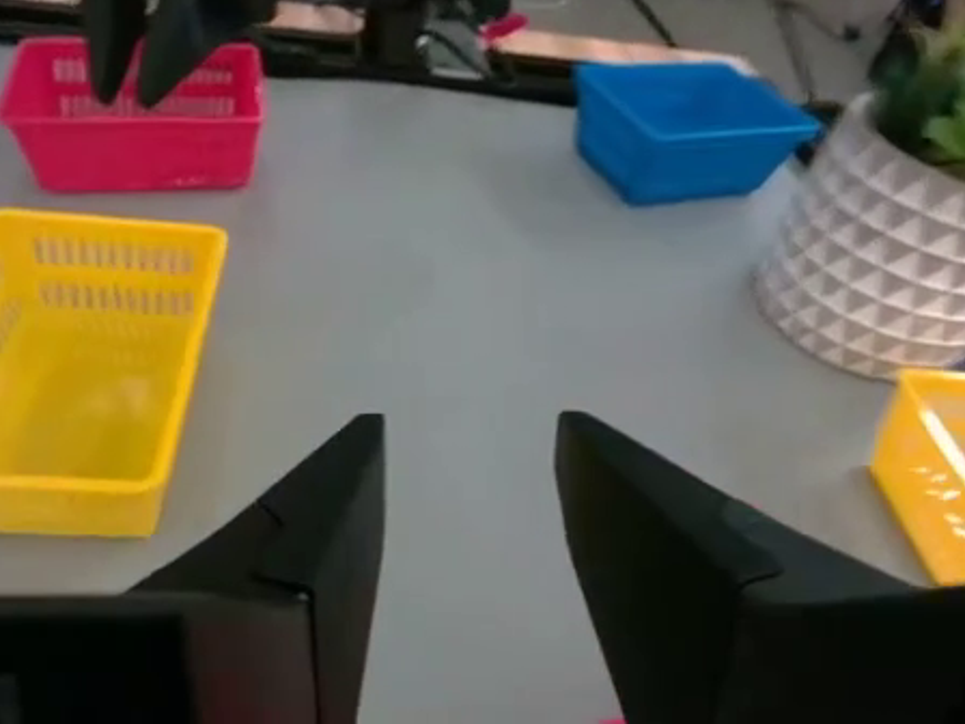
Q1. For the slowest grab of the red basket at x=179, y=145, should the gripper parked at the right or left edge of the picture be used?
A1. Right.

Q2. Which half of the photo, left or right, would you crop off to keep the part of the red basket at x=179, y=145?
A2. Right.

